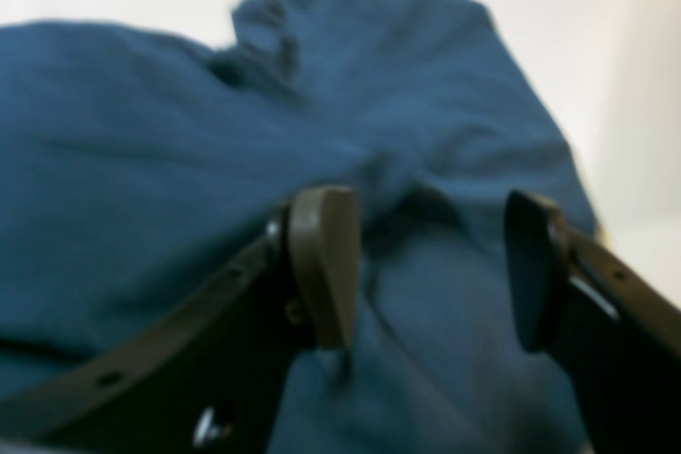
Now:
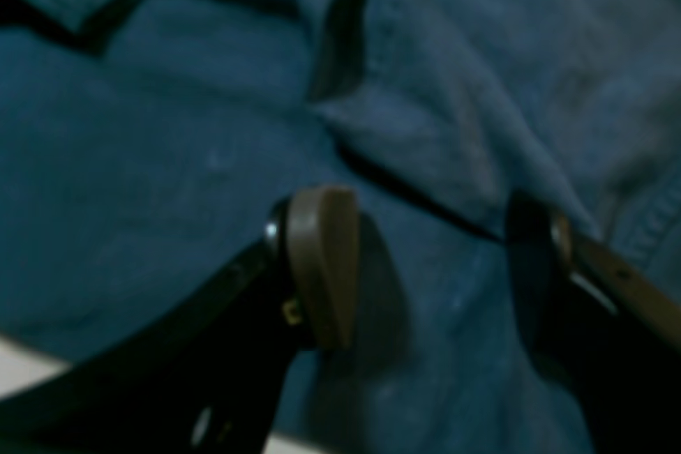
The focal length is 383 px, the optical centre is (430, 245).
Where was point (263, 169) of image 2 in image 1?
[299, 448]
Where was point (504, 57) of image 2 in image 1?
[437, 352]
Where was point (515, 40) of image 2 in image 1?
[442, 340]
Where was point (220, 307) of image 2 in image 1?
on the gripper
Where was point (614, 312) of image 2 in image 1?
on the gripper
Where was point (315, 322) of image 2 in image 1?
on the gripper
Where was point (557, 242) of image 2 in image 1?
on the gripper
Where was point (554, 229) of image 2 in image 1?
on the gripper
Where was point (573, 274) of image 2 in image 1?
on the gripper
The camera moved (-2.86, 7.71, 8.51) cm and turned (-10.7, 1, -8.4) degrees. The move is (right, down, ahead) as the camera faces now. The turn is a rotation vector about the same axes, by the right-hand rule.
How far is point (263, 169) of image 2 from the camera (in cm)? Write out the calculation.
In image 1: (299, 448)
Lens distortion: small
Without the rotation = (299, 448) rotated by (10.7, -1, 8.4) degrees = (280, 345)
Disparity in y = 345 - 169 = 176 px
Pixels from centre = 345 - 245 = 100 px
Depth = (focal length * move down - pixels from centre * move ahead) / disparity = (383 * 7.71 - 100 * 8.51) / 176 = (2952.93 - 851) / 176 = 2101.93 / 176 = 11.9 cm
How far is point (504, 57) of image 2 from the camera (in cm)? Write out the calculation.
In image 1: (437, 352)
Lens distortion: small
Without the rotation = (437, 352) rotated by (10.7, -1, 8.4) degrees = (420, 278)
Disparity in y = 278 - 57 = 221 px
Pixels from centre = 278 - 245 = 33 px
Depth = (focal length * move down - pixels from centre * move ahead) / disparity = (383 * 7.71 - 33 * 8.51) / 221 = (2952.93 - 280.83) / 221 = 2672.1 / 221 = 12.1 cm
